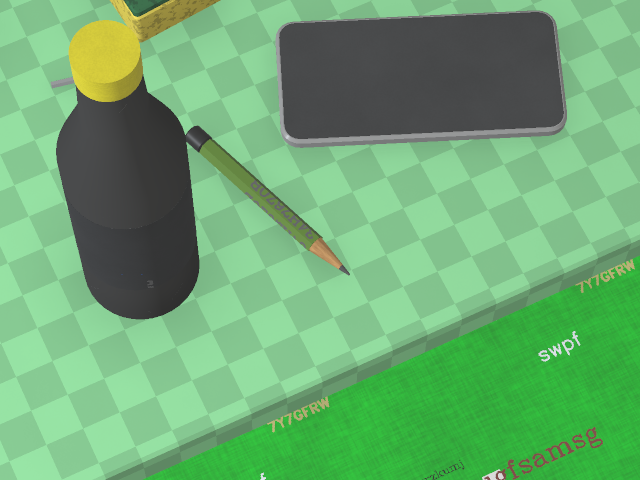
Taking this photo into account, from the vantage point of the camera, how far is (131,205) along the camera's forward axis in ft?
3.10

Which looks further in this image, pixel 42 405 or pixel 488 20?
pixel 488 20

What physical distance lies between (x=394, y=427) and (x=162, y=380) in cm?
89.4

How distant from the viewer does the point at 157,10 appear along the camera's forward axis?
111.4 centimetres

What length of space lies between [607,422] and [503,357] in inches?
4.49

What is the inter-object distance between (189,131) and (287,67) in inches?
2.56

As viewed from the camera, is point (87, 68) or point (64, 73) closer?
point (87, 68)

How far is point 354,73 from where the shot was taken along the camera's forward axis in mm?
1121

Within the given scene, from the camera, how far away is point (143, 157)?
3.041 ft

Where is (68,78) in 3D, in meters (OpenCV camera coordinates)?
(-0.135, -0.087, 1.123)

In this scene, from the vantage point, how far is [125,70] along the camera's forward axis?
868mm

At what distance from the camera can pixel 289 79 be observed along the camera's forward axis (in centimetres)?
111.9

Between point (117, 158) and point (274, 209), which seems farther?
point (274, 209)

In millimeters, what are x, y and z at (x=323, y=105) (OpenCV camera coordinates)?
(2, -72, 1113)

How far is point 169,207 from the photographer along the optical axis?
96.6 centimetres

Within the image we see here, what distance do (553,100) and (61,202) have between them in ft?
0.88

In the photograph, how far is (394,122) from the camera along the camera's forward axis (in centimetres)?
110.9
